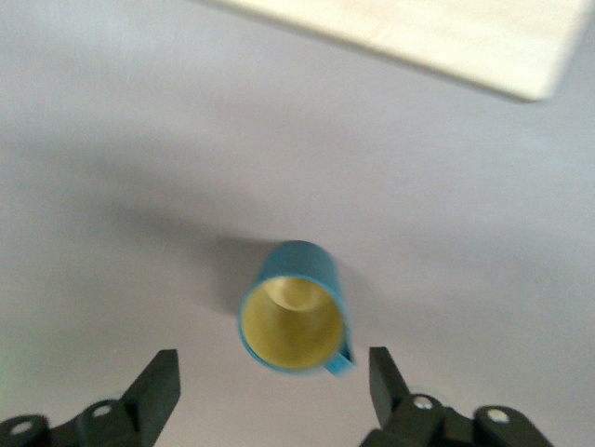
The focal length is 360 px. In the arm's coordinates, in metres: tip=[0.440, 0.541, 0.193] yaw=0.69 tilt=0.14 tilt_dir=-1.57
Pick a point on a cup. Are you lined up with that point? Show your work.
Cup: pixel (292, 318)
Going straight down, the gripper lands at: (301, 254)
Error right in the picture ~ -0.011 m
Error up in the picture ~ -0.073 m
Picture right, in the arm's axes = (cos(yaw), sin(yaw)) = (cos(0.69), sin(0.69)) = (0.771, 0.637)
Picture up, in the arm's axes = (-sin(yaw), cos(yaw)) = (-0.637, 0.771)
Move = error right * picture right + error up * picture up = -0.011 * (0.771, 0.637) + (-0.073) * (-0.637, 0.771) = (0.038, -0.063) m
Target = tip + move = (0.440, 0.541) + (0.038, -0.063) = (0.478, 0.478) m
Distance to move = sqrt(0.038**2 + (-0.063)**2) = 0.074 m
Lined up (within 0.02 m)? 0.074 >= 0.02, so no
